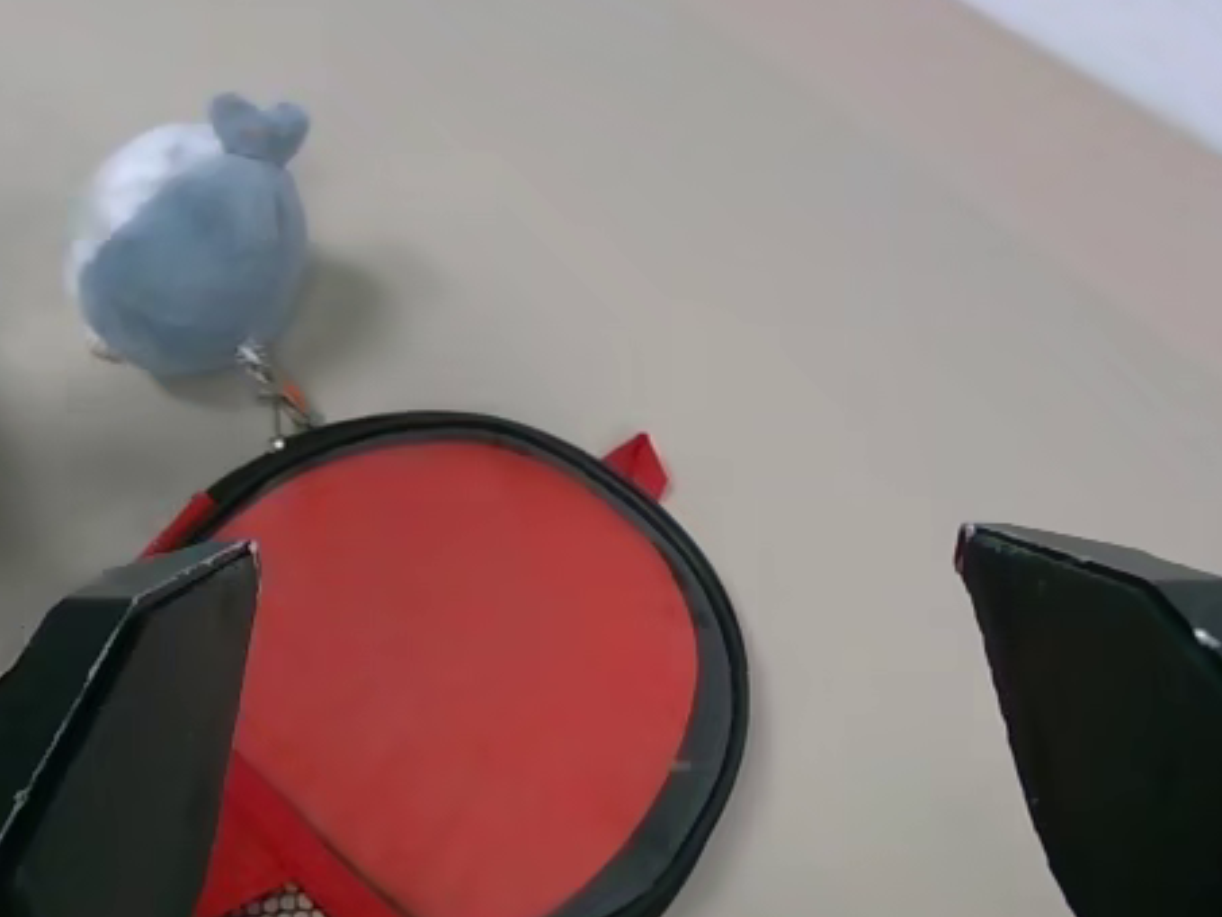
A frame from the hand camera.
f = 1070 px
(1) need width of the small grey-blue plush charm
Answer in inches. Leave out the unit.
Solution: 2.6
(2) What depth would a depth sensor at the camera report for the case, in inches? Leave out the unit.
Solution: 11.6
